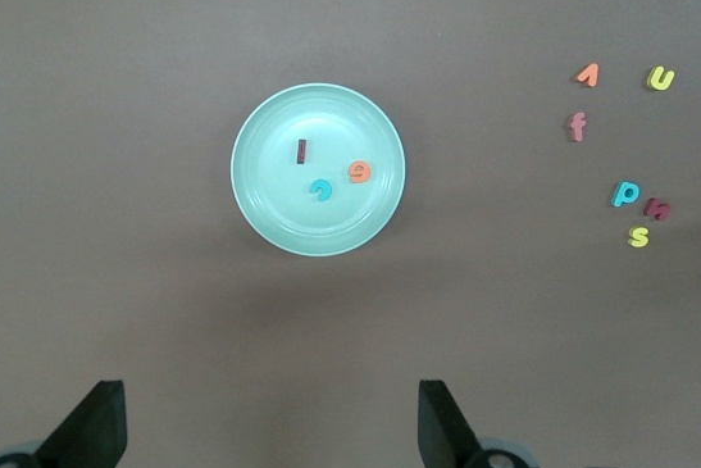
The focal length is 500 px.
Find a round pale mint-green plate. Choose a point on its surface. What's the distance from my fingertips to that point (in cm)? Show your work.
Where the fingertips would meet: pixel (274, 391), depth: about 16.4 cm
Round pale mint-green plate: pixel (305, 207), depth: about 58.8 cm
Ahead = object depth - fingertip depth = 58.8 - 16.4 = 42.4 cm
Right of the fingertips: about 1.1 cm
Down from the fingertips: about -5.8 cm
Total distance = sqrt(ahead^2 + right^2 + down^2) = sqrt(42.4^2 + 1.1^2 + (-5.8)^2) = 42.8 cm
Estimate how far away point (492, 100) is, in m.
0.576
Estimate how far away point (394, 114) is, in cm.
57.8
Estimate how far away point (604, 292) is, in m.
0.617
